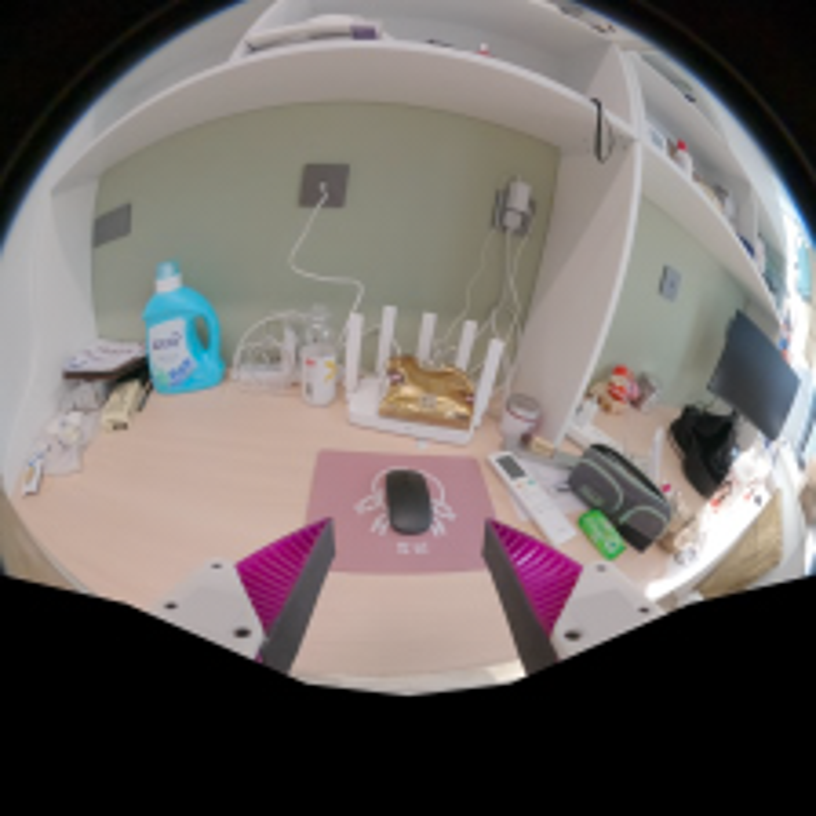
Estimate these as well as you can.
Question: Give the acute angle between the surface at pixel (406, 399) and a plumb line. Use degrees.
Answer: 44°

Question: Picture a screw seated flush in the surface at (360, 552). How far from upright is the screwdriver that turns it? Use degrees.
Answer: 0°

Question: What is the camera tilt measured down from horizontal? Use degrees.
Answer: 34°

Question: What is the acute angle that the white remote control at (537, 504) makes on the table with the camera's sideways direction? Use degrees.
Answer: 63°

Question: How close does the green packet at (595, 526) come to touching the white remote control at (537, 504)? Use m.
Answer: 0.017 m

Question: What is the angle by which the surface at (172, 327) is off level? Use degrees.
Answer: 85°

